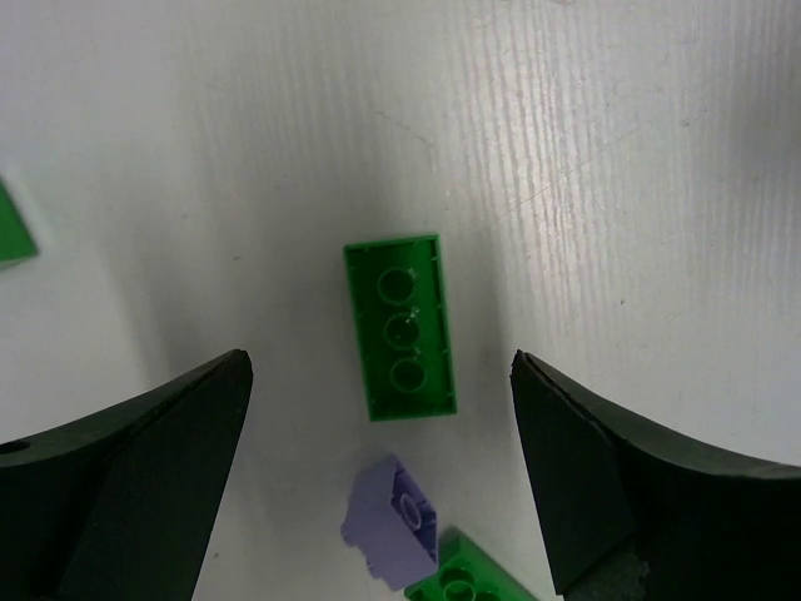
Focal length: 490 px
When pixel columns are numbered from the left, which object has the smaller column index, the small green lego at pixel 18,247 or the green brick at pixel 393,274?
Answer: The small green lego
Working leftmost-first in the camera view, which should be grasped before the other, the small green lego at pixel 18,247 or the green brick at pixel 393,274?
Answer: The small green lego
